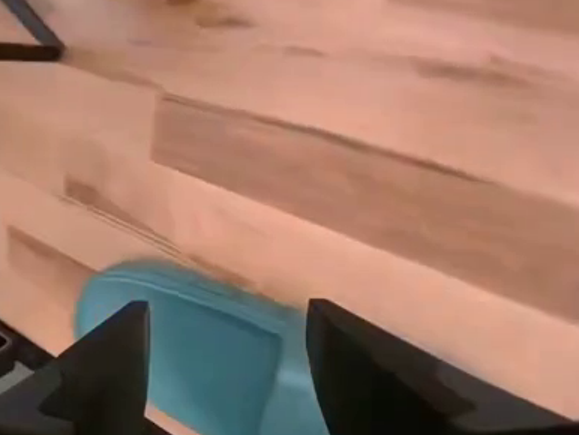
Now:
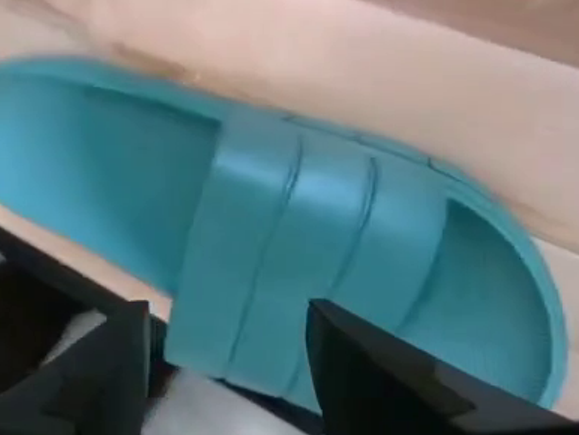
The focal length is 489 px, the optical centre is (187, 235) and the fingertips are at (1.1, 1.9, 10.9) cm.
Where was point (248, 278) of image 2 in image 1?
out of view
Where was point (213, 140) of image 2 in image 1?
[277, 352]
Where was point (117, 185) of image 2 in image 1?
[197, 368]
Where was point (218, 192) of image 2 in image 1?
[284, 401]
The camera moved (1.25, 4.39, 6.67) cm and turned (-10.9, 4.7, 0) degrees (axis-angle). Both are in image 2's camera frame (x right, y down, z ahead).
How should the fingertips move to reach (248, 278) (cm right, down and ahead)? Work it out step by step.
Match in image 1: out of view, so can't triangulate
Depth by eye ~ 16.3 cm
Right of the camera = (x - centre x) * depth / focal length = (248 - 187) * 16.3 / 489 = 2.0 cm
Down from the camera = (y - centre y) * depth / focal length = (278 - 235) * 16.3 / 489 = 1.4 cm
From the fingertips = (right, down, depth) - fingertips = (2.0, 1.4, 16.3) - (1.1, 1.9, 10.9) = (0.9, -0.5, 5.4) cm
Between the fingers? no
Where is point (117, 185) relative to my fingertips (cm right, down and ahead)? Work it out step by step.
Match in image 1: (197, 368)
Lens distortion: small
Corrected for the turn = (197, 368) rotated by (10.9, -4.7, 0) degrees = (157, 272)
Disparity in y = 272 - 185 = 87 px
Pixels from centre = 272 - 235 = 37 px
Depth = (focal length * move down - pixels from centre * move ahead) / disparity = (489 * 4.39 - 37 * 6.67) / 87 = (2146.71 - 246.79) / 87 = 1899.92 / 87 = 21.8 cm
Right of the camera = (x - centre x) * depth / focal length = (117 - 187) * 21.8 / 489 = -3.1 cm
Down from the camera = (y - centre y) * depth / focal length = (185 - 235) * 21.8 / 489 = -2.2 cm
From the fingertips = (right, down, depth) - fingertips = (-3.1, -2.2, 21.8) - (1.1, 1.9, 10.9) = (-4.2, -4.1, 10.9) cm
Between the fingers? no
